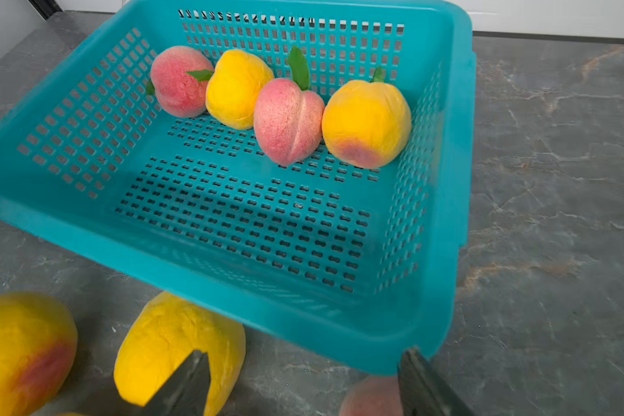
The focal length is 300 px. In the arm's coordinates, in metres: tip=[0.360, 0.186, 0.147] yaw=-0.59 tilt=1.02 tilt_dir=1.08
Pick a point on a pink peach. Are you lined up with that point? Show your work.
Pink peach: pixel (365, 405)
Going straight down, the gripper lands at: (330, 344)
Offset right in the picture ≈ 0.013 m
Offset up in the picture ≈ -0.025 m
Picture right, in the arm's axes = (cos(yaw), sin(yaw)) = (cos(-0.59), sin(-0.59)) = (0.831, -0.556)
Picture up, in the arm's axes = (-sin(yaw), cos(yaw)) = (0.556, 0.831)
Move = offset right × picture right + offset up × picture up = 0.013 × (0.831, -0.556) + (-0.025) × (0.556, 0.831) = (-0.003, -0.028) m
Target = tip + move = (0.360, 0.186) + (-0.003, -0.028) = (0.357, 0.158) m
Distance to move = √((-0.003)² + (-0.028)²) = 0.028 m
Lined up (within 0.02 m)? 0.028 ≥ 0.02, so no
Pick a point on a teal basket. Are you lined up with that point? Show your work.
Teal basket: pixel (293, 1)
Going straight down, the gripper lands at: (330, 344)
Offset right in the picture ≈ -0.026 m
Offset up in the picture ≈ 0.269 m
Picture right, in the arm's axes = (cos(yaw), sin(yaw)) = (cos(-0.59), sin(-0.59)) = (0.831, -0.556)
Picture up, in the arm's axes = (-sin(yaw), cos(yaw)) = (0.556, 0.831)
Move = offset right × picture right + offset up × picture up = -0.026 × (0.831, -0.556) + 0.269 × (0.556, 0.831) = (0.128, 0.238) m
Target = tip + move = (0.360, 0.186) + (0.128, 0.238) = (0.488, 0.424) m
Distance to move = √(0.128² + 0.238²) = 0.270 m
Lined up (within 0.02 m)? 0.270 ≥ 0.02, so no
